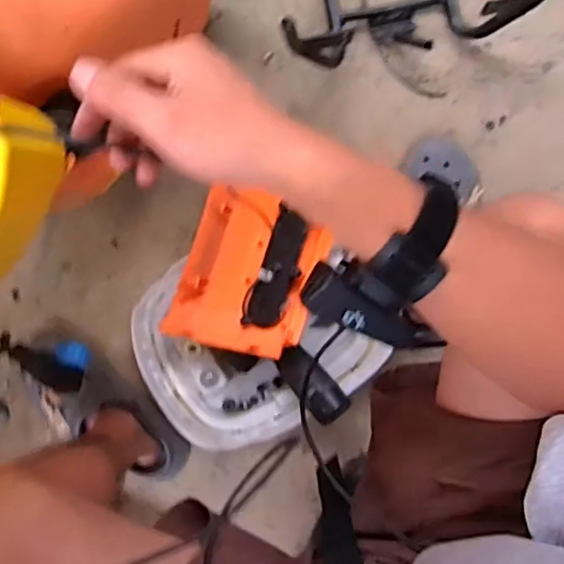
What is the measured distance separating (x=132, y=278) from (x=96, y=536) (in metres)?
0.469

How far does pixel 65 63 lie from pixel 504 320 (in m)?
0.425

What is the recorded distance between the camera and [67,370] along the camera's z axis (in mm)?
491

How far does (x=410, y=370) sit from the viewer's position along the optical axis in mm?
576

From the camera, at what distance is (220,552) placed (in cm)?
55.0

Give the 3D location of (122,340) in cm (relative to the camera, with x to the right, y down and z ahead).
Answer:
(-23.2, 8.6, 87.6)

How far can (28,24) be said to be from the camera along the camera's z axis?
49.9 centimetres

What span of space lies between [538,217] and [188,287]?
0.474 meters

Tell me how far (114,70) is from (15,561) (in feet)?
1.116

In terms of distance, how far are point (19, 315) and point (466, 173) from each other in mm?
669

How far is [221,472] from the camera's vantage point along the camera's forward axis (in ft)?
2.841

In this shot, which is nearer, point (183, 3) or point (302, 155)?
point (302, 155)

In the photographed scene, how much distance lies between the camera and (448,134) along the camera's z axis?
2.753 feet

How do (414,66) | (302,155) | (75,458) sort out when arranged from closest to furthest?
1. (302,155)
2. (75,458)
3. (414,66)

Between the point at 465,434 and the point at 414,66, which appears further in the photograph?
the point at 414,66

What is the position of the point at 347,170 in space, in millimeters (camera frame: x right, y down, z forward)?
(34, -57, 309)

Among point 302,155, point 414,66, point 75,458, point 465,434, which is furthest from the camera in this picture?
point 414,66

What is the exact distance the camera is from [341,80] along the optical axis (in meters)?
0.851

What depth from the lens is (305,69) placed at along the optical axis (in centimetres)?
84.6

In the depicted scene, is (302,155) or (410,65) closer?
(302,155)

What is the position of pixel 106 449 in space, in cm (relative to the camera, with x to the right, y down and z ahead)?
(-19.1, 18.3, 66.0)

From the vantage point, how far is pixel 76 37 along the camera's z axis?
0.520 m

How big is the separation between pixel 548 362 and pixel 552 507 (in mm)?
73
